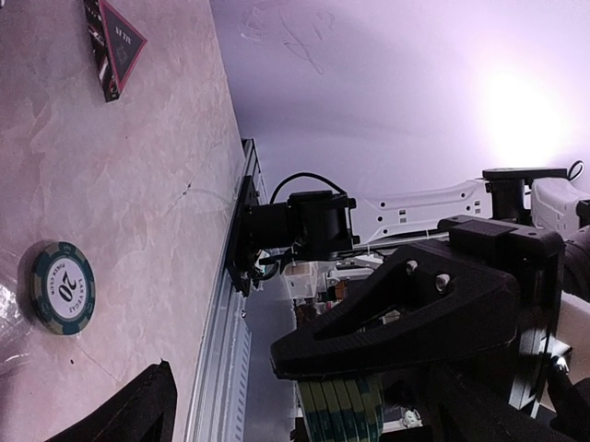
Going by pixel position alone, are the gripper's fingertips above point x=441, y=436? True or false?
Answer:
True.
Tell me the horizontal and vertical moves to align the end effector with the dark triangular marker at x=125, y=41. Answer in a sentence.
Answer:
Along its own axes, the gripper should go toward the dark triangular marker at x=125, y=41 by 0.107 meters left and 0.116 meters up.
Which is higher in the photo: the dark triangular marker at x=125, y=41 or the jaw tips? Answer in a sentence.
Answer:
In the photo, the dark triangular marker at x=125, y=41 appears higher than the jaw tips.
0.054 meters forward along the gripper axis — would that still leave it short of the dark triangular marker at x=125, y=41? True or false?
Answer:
True.
